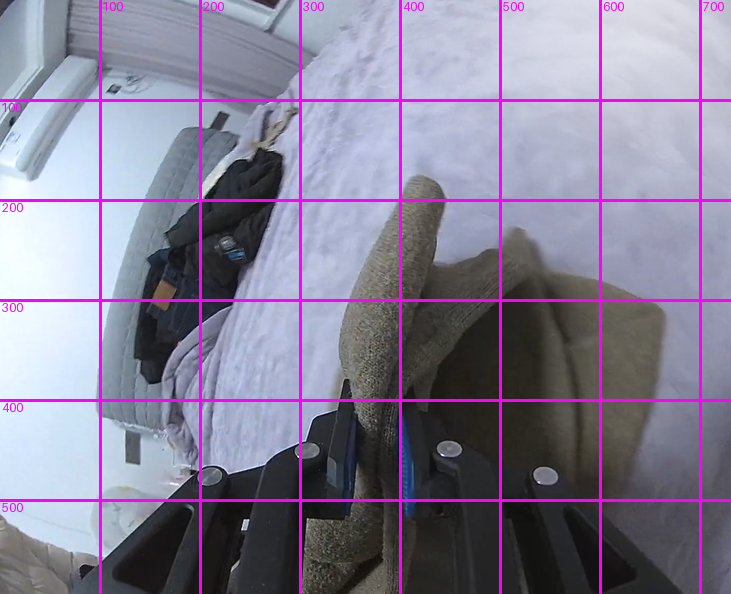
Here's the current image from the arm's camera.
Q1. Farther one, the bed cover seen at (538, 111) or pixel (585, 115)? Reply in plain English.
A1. The bed cover seen at (538, 111) is the more distant one.

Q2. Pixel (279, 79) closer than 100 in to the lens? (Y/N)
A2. Y

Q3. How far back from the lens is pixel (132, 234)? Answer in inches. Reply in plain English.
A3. Its depth is about 49.2 in.

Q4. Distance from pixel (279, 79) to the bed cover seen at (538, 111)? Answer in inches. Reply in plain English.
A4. I get 77.8 in.

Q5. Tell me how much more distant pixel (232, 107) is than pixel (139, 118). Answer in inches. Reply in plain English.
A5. 16.4 in more distance.

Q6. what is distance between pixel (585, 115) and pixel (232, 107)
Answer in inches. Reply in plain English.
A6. About 93.2 in apart.

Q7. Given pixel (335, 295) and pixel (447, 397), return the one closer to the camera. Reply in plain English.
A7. Pixel (447, 397) is closest.

